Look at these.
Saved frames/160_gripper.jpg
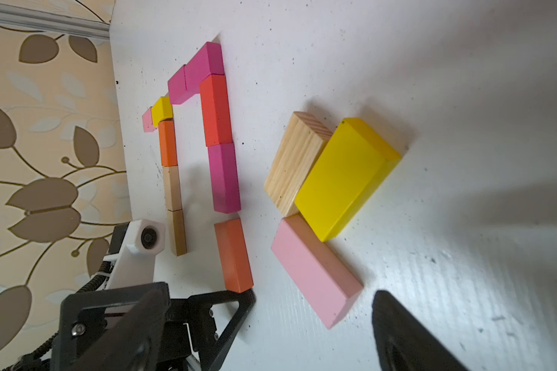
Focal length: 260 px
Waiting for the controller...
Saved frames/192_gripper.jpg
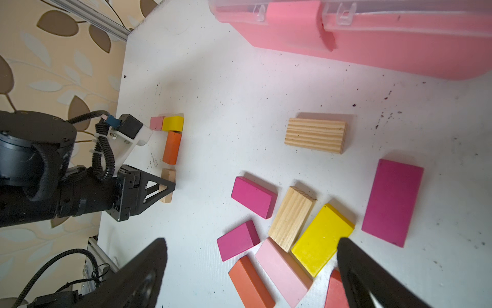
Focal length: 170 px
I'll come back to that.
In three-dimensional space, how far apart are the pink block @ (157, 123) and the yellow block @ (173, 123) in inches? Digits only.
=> 2.5
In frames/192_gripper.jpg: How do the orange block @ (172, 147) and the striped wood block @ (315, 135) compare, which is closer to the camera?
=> striped wood block
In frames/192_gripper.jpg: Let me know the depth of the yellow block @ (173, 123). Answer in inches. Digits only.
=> 13.8
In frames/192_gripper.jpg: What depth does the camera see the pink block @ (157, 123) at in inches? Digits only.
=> 15.2
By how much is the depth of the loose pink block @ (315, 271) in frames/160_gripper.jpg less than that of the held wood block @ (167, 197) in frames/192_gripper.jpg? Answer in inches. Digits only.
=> 7.1
